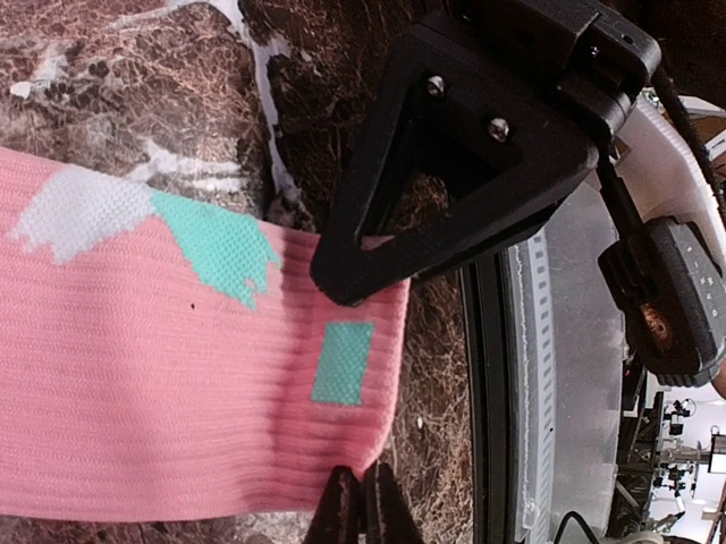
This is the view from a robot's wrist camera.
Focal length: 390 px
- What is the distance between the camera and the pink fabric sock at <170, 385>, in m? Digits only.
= 0.085
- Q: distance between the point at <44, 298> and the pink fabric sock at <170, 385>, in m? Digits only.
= 0.037
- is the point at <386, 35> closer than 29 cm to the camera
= Yes.
